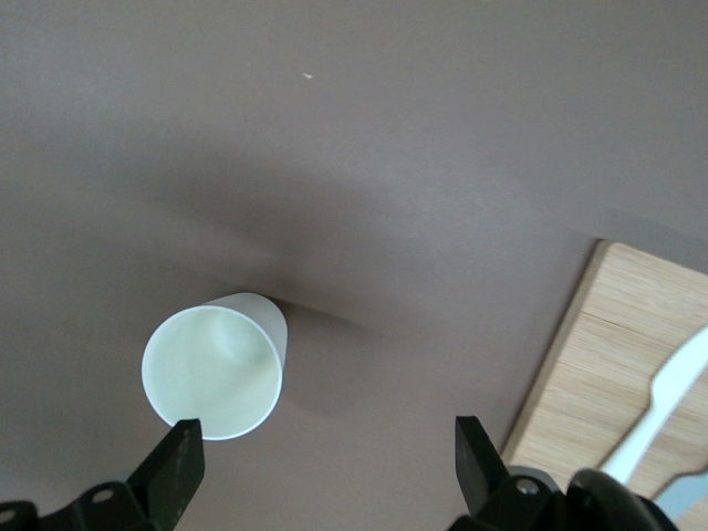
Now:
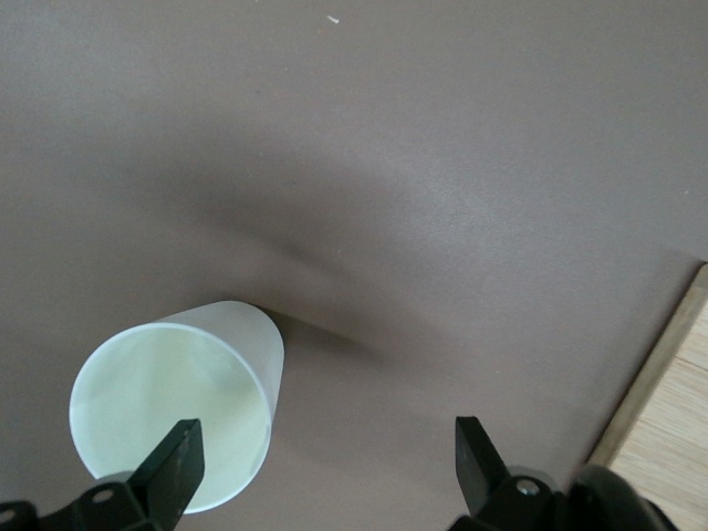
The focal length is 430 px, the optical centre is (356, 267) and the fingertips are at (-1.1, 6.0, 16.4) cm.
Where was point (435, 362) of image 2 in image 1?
[403, 330]
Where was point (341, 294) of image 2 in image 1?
[329, 282]
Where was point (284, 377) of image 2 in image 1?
[287, 349]
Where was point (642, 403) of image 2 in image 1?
[560, 349]
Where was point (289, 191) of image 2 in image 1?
[284, 205]
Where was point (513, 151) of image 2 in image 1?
[451, 164]
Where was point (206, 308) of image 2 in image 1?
[228, 298]
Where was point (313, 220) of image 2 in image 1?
[304, 226]
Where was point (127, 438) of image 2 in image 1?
[180, 396]
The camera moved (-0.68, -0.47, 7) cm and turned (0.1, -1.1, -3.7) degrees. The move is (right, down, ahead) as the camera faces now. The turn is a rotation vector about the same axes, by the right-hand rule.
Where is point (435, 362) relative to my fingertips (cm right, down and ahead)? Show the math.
Same point in image 1: (403, 330)
Lens distortion: small
Corrected for the turn = (403, 330) rotated by (-0.1, 1.1, 3.7) degrees = (407, 334)
Shift in x = 407 - 435 = -28 px
Pixels from centre = 407 - 356 = 51 px
Depth = (focal length × move right - pixels from centre × move ahead) / shift = (430 × (-0.68) - 51 × 7) / (-28) = (-292.4 - 357) / (-28) = -649.4 / (-28) = 23.2 cm
Right of the camera = (x - centre x) × depth / focal length = (435 - 356) × 23.2 / 430 = 4.3 cm
Down from the camera = (y - centre y) × depth / focal length = (362 - 267) × 23.2 / 430 = 5.1 cm
Offset = (right, down, depth) - fingertips = (4.3, 5.1, 23.2) - (-1.1, 6.0, 16.4) = (5.4, -0.9, 6.8) cm
If I closed now, would that point be between the fingertips? no
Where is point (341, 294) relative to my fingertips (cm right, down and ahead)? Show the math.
Same point in image 1: (329, 282)
Lens distortion: small
Corrected for the turn = (329, 282) rotated by (-0.1, 1.1, 3.7) degrees = (336, 281)
Shift in y = 281 - 294 = -13 px
Pixels from centre = 281 - 267 = 14 px
Depth = (focal length × move down - pixels from centre × move ahead) / shift = (430 × (-0.47) - 14 × 7) / (-13) = (-202.1 - 98) / (-13) = -300.1 / (-13) = 23.1 cm
Right of the camera = (x - centre x) × depth / focal length = (341 - 356) × 23.1 / 430 = -0.8 cm
Down from the camera = (y - centre y) × depth / focal length = (294 - 267) × 23.1 / 430 = 1.5 cm
Offset = (right, down, depth) - fingertips = (-0.8, 1.5, 23.1) - (-1.1, 6.0, 16.4) = (0.3, -4.5, 6.7) cm
If I closed now, would that point be between the fingertips? no
